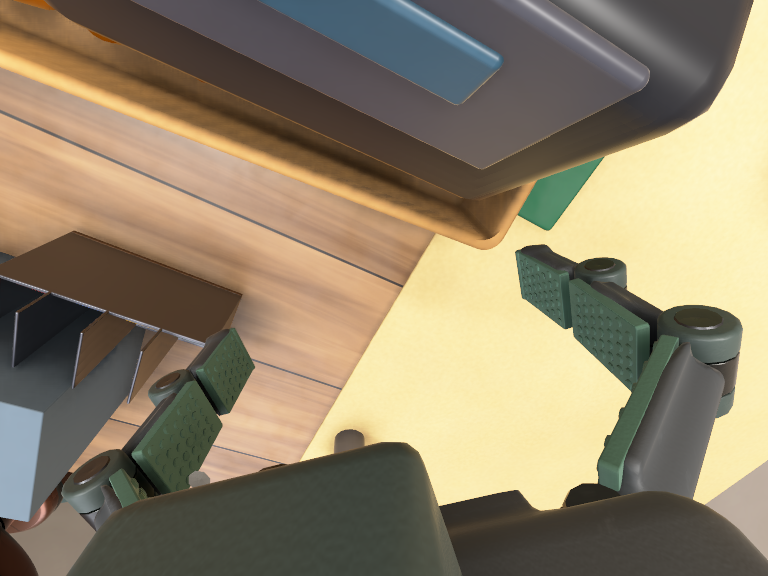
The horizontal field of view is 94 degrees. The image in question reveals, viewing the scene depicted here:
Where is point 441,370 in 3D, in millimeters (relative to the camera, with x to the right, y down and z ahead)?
(62, 88, 384)

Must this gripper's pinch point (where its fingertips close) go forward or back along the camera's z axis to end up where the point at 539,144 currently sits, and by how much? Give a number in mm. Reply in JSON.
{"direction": "back", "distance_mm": 50}

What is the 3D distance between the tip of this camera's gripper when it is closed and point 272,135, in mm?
148

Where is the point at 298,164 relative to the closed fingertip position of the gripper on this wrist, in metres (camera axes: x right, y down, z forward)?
(-0.044, -0.077, 0.021)

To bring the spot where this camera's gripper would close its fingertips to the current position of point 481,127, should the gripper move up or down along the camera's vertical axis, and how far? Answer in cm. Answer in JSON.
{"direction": "up", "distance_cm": 6.3}

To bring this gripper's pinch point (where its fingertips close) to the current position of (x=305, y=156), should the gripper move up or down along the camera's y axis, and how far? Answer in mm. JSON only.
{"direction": "up", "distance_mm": 91}

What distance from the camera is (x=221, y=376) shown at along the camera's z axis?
15.2 cm

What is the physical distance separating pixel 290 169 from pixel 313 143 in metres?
0.080

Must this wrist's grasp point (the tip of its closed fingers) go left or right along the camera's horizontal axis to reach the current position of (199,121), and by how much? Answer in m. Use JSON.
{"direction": "left", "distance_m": 0.095}

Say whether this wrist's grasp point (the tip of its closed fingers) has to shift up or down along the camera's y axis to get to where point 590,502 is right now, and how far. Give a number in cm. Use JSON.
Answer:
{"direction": "down", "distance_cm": 1.7}

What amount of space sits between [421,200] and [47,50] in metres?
0.225

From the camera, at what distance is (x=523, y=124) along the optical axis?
4.22 inches

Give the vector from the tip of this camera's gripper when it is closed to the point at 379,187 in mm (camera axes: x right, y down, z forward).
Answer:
(-1, -74, 54)

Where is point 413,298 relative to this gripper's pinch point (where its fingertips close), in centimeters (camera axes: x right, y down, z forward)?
(3.0, -0.1, 16.8)

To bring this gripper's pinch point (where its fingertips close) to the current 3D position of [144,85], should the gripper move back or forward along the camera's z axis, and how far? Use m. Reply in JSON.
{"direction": "forward", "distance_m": 0.043}

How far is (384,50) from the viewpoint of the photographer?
92 mm

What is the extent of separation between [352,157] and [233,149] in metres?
0.101

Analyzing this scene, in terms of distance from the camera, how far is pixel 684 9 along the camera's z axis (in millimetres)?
81

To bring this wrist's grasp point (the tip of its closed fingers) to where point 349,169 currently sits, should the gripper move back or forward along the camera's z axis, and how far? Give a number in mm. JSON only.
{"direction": "forward", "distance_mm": 68}

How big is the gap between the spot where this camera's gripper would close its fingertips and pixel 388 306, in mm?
176
